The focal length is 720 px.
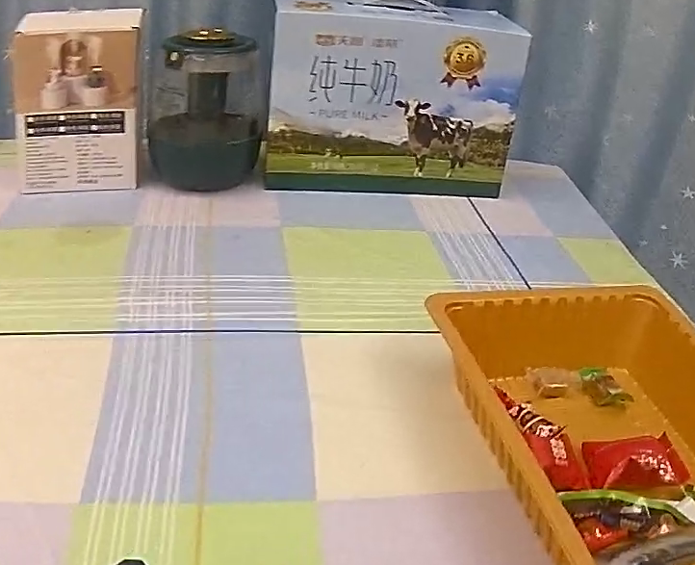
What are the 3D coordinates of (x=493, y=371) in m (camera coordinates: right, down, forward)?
(0.112, 0.067, 0.541)

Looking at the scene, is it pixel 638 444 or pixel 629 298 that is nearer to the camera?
pixel 638 444

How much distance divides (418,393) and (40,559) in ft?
0.95

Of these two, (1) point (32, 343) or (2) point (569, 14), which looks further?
(2) point (569, 14)

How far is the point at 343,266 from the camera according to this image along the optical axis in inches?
26.17

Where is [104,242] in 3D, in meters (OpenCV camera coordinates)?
(-0.233, -0.044, 0.667)

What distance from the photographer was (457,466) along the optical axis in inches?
18.30

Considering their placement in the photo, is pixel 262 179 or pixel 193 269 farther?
pixel 262 179

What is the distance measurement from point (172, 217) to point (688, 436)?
0.52 meters

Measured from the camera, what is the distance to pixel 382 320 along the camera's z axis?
0.60 m

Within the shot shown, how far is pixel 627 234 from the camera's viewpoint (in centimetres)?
104.6

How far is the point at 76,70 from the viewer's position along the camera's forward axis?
69.2 cm

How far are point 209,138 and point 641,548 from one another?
58.4cm

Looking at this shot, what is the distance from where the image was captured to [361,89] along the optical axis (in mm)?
753

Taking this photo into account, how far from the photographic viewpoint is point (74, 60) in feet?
2.25

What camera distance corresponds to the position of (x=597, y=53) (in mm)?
925

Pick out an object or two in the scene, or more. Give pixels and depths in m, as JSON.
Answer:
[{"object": "blue milk carton box", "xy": [393, 102], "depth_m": 0.765}, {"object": "small white box", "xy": [80, 102], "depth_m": 0.709}, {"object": "checked tablecloth", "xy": [75, 410], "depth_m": 0.473}, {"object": "dark green jar", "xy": [205, 112], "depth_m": 0.739}, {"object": "orange plastic tray", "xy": [604, 299], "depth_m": 0.552}]

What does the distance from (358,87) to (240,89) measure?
0.12 metres
